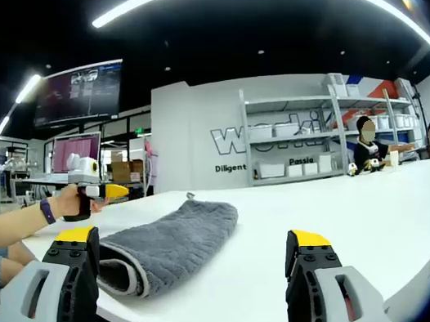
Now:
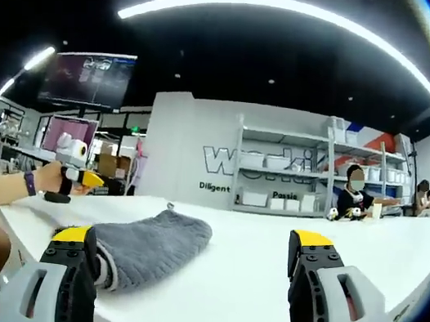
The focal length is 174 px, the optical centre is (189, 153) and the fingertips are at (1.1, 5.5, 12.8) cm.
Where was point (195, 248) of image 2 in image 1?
[224, 232]
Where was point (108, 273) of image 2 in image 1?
[137, 279]
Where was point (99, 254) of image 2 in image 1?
[123, 260]
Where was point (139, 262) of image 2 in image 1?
[169, 260]
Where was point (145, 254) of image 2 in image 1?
[175, 250]
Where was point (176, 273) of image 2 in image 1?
[208, 263]
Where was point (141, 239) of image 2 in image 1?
[167, 235]
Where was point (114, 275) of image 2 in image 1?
[144, 280]
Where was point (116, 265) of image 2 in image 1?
[145, 269]
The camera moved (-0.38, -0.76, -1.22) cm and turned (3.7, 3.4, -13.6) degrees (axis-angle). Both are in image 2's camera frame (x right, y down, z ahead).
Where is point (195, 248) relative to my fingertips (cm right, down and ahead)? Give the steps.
In image 1: (224, 232)
Lens distortion: too large to triangulate
Estimated depth ≈ 30.7 cm
Right of the camera ≈ 1.2 cm
Down from the camera ≈ 18.8 cm
From the fingertips = (right, down, depth) - fingertips = (1.2, 18.8, 30.7) - (1.1, 5.5, 12.8) = (0.1, 13.3, 17.9) cm
Is that point where the fingertips would close? no
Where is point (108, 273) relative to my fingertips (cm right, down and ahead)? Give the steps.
In image 1: (137, 279)
Lens distortion: too large to triangulate
Estimated depth ≈ 13.6 cm
Right of the camera ≈ -8.6 cm
Down from the camera ≈ 12.7 cm
From the fingertips = (right, down, depth) - fingertips = (-8.6, 12.7, 13.6) - (1.1, 5.5, 12.8) = (-9.7, 7.2, 0.8) cm
Is that point where the fingertips would close? no
